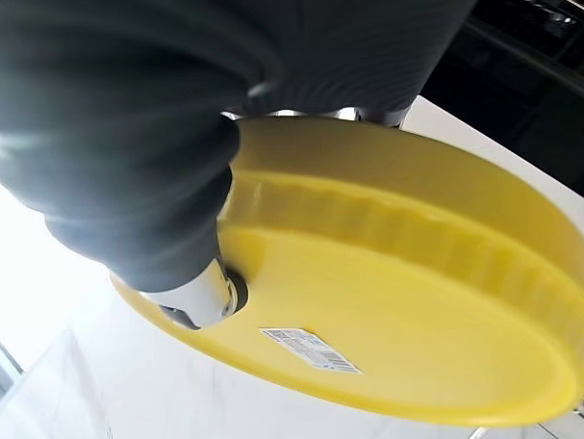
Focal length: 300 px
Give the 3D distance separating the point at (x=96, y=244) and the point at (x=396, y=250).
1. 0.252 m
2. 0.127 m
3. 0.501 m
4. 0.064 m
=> 4
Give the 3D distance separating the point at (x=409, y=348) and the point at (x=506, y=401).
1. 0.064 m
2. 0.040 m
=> 1
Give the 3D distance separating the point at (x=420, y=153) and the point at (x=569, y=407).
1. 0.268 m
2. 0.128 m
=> 2
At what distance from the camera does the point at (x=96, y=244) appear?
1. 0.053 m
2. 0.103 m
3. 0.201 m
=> 1
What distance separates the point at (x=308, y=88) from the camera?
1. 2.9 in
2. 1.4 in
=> 1
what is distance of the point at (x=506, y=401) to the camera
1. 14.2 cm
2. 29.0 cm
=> 1
